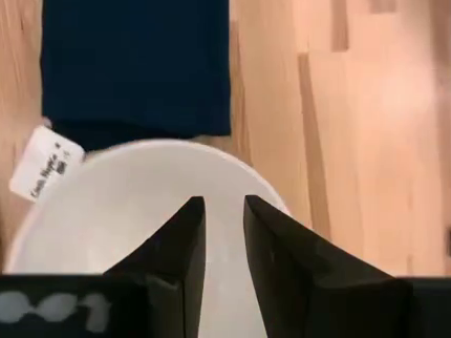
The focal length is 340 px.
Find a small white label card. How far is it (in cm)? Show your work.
Pixel: (54, 153)
Edge pixels: (29, 199), (62, 136)
Apparent size = √((62 - 29)² + (199 - 136)²) = 71 px
True size ≈ 4.7 cm
Distance = focal length · true size / apparent size = 340 · 4.7 / 71 = 22.5 cm
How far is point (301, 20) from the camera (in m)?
0.251
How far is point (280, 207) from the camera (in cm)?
18.2
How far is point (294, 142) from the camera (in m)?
0.258
